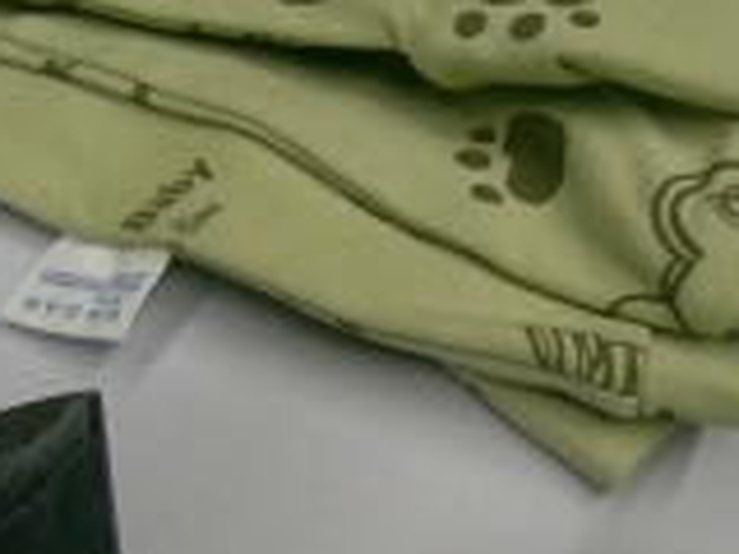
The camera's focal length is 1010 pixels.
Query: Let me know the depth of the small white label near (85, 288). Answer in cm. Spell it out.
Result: nineteen centimetres
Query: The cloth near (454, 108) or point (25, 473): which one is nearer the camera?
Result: point (25, 473)
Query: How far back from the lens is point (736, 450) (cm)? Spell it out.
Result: eighteen centimetres
